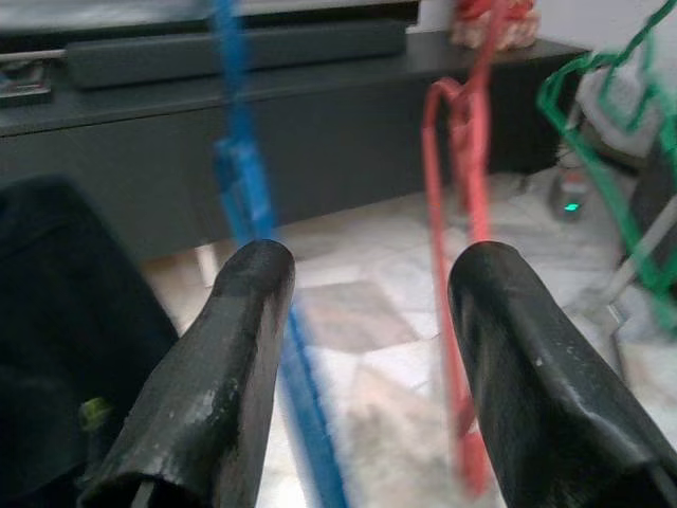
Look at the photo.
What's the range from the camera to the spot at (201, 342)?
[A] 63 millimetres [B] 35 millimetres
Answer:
[A]
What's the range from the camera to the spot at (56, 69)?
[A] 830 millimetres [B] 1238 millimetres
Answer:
[A]
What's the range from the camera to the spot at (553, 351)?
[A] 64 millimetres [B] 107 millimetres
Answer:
[A]
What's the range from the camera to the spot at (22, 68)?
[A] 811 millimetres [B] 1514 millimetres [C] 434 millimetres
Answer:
[A]
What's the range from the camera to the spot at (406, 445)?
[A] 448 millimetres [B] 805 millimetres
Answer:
[B]
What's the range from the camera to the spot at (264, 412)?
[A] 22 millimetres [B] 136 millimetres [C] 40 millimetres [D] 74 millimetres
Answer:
[D]
